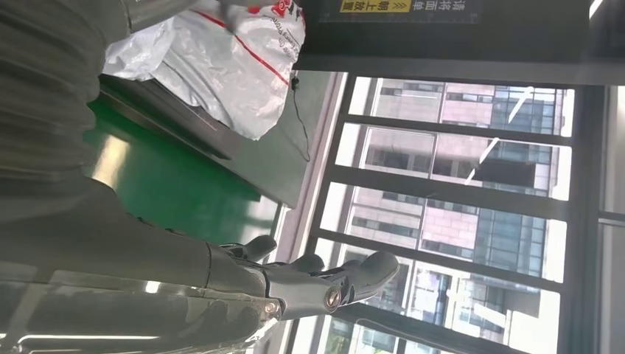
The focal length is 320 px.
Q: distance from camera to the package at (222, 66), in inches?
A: 11.8 in
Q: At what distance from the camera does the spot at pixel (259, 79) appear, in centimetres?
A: 31.8 cm
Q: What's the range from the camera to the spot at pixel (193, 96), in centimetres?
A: 31.1 cm
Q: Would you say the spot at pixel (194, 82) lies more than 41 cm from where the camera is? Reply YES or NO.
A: NO
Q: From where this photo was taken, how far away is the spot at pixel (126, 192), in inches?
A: 15.0 in
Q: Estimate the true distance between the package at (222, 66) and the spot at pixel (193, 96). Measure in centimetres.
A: 4.2 cm
